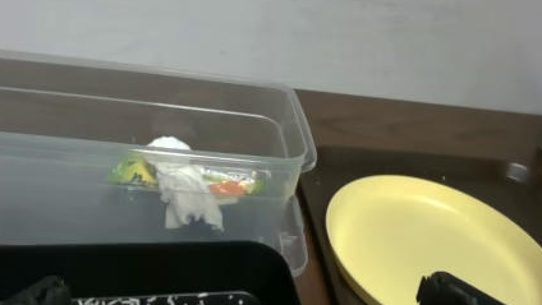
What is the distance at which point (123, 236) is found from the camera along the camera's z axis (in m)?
0.278

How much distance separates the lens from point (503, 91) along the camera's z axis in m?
0.664

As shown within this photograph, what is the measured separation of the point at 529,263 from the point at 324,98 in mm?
334

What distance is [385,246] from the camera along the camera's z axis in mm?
352

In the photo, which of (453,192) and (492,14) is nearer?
(453,192)

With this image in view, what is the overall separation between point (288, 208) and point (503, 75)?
1.541ft

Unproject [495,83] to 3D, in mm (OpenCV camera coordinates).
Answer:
(341, -106, 655)

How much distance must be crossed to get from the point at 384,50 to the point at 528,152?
23.4 centimetres

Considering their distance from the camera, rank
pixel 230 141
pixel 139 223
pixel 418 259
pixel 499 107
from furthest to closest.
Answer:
pixel 499 107 > pixel 230 141 > pixel 418 259 > pixel 139 223

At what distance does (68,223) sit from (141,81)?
0.138 metres

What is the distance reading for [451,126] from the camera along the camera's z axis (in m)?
0.598

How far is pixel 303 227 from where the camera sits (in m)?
0.355

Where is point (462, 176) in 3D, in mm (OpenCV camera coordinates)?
(212, 27, 477)

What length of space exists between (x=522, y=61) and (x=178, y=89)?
1.778 feet

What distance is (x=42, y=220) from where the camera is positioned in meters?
0.265

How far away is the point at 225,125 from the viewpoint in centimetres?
37.6

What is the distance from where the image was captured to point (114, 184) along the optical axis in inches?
9.94

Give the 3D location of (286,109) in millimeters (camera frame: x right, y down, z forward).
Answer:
(12, -35, 333)

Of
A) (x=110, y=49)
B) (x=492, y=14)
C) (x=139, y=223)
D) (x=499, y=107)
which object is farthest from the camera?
(x=499, y=107)

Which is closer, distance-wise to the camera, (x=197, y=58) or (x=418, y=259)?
(x=418, y=259)

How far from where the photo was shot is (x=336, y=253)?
316 millimetres

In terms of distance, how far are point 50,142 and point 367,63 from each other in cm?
48.3

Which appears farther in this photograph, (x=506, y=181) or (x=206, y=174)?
(x=506, y=181)
